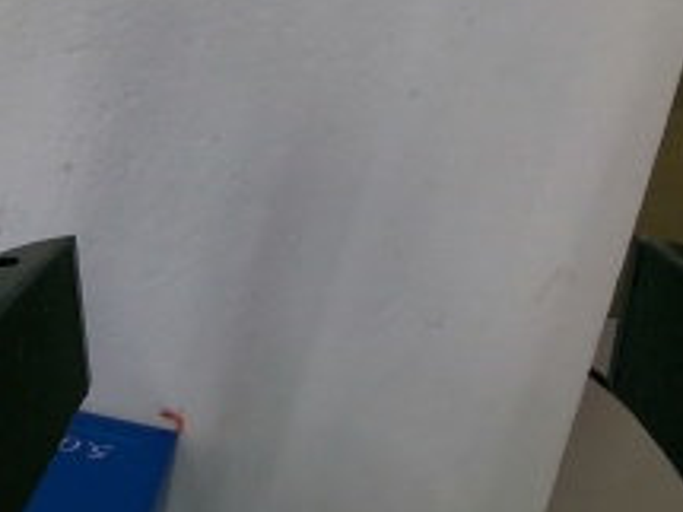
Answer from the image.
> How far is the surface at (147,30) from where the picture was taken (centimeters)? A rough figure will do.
From where the picture was taken, the surface at (147,30) is about 23 cm away.
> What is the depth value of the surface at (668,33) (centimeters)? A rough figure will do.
The surface at (668,33) is at a depth of 24 cm.
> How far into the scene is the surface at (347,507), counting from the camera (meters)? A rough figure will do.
Relative to the camera, the surface at (347,507) sits at a depth of 0.26 m.
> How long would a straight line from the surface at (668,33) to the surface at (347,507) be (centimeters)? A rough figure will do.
Going straight from the surface at (668,33) to the surface at (347,507) covers 20 cm.
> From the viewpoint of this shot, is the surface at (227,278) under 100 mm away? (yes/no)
no
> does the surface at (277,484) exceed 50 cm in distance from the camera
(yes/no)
no
